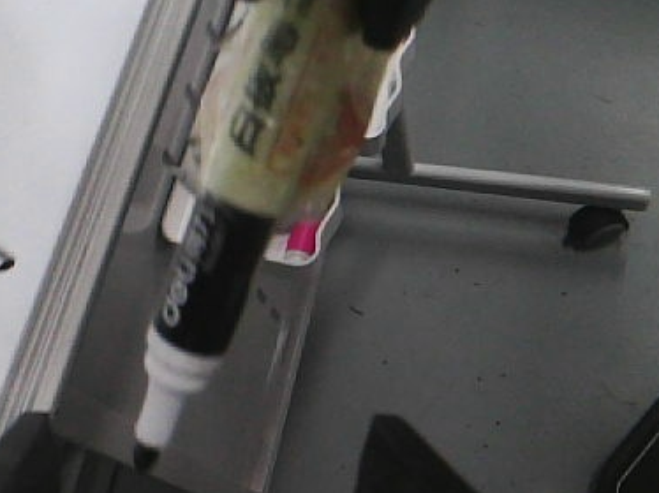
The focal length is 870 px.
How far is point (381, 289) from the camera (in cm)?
112.9
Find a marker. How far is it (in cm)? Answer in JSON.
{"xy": [286, 106], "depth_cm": 13.4}
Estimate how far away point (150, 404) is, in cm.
15.8
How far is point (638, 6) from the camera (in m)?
1.194
